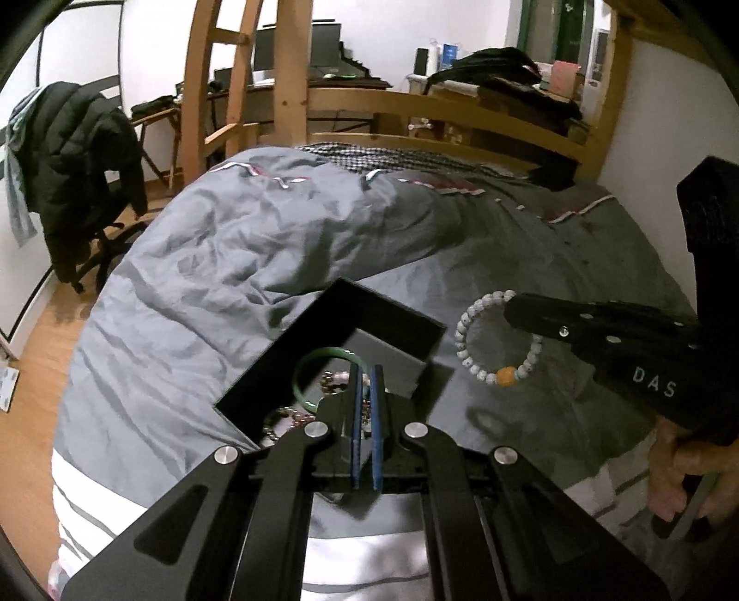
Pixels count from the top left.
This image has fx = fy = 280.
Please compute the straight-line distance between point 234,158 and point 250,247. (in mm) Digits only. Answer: 229
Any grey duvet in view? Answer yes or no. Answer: Yes
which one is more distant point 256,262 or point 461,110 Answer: point 461,110
